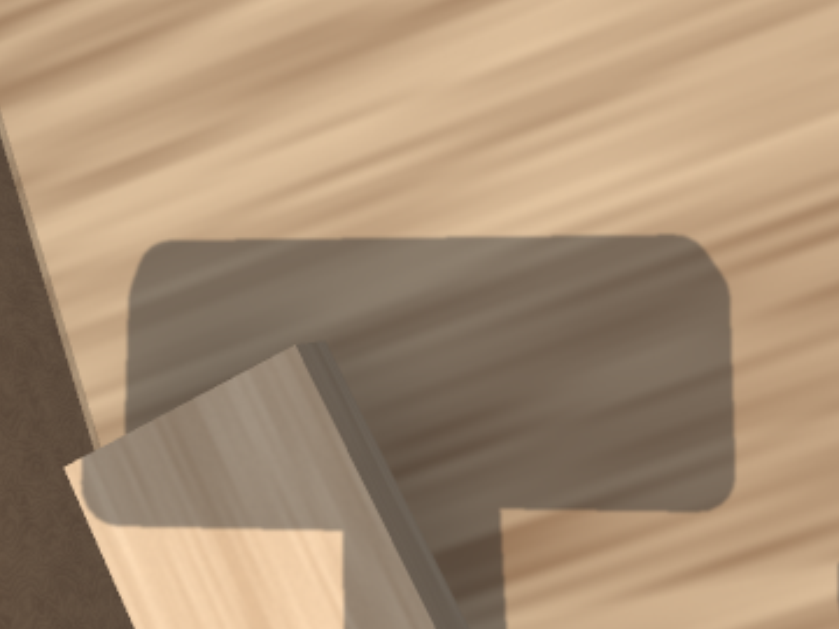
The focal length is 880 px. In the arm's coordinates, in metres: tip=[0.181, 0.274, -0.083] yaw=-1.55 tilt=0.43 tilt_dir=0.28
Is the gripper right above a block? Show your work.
Block: pixel (264, 518)
Spot straight below the gripper: (403, 603)
Offset right in the picture ≈ -0.015 m
Offset up in the picture ≈ 0.008 m
Picture right, in the arm's axes = (cos(yaw), sin(yaw)) = (cos(-1.55), sin(-1.55)) = (0.021, -1.000)
Picture up, in the arm's axes = (-sin(yaw), cos(yaw)) = (1.000, 0.021)
Move = offset right × picture right + offset up × picture up = -0.015 × (0.021, -1.000) + 0.008 × (1.000, 0.021) = (0.008, 0.015) m
Target = tip + move = (0.181, 0.274) + (0.008, 0.015) = (0.189, 0.289) m
Distance to move = √(0.008² + 0.015²) = 0.017 m
Lined up (within 0.02 m)? 0.017 < 0.02, so yes
